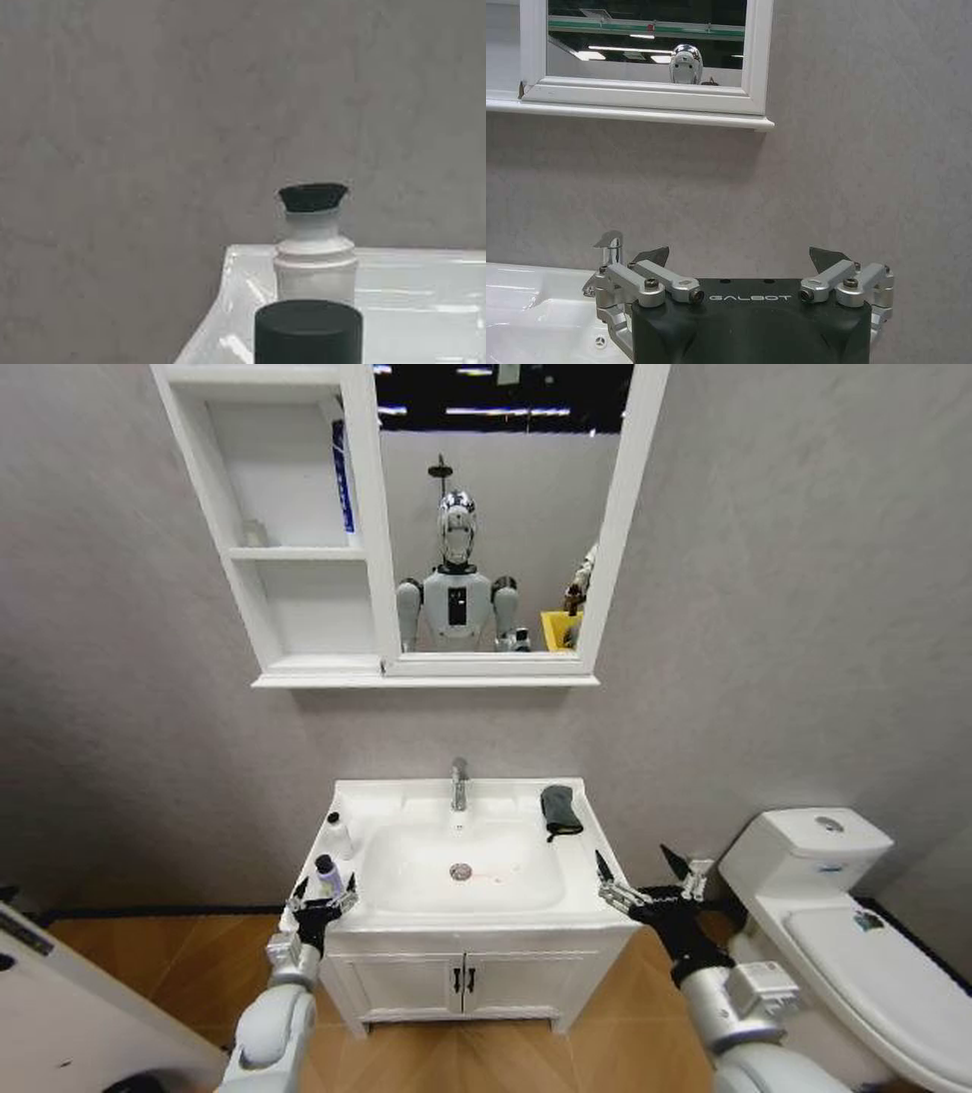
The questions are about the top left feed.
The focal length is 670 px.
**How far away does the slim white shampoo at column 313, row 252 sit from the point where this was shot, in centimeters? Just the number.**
29.2

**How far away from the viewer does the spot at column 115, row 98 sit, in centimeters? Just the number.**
57.0

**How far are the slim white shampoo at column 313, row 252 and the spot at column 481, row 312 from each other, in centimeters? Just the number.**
26.9

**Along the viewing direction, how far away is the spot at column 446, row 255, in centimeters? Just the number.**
52.8

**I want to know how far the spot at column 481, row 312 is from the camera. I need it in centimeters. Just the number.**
50.0

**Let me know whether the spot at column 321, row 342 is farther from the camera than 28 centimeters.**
No

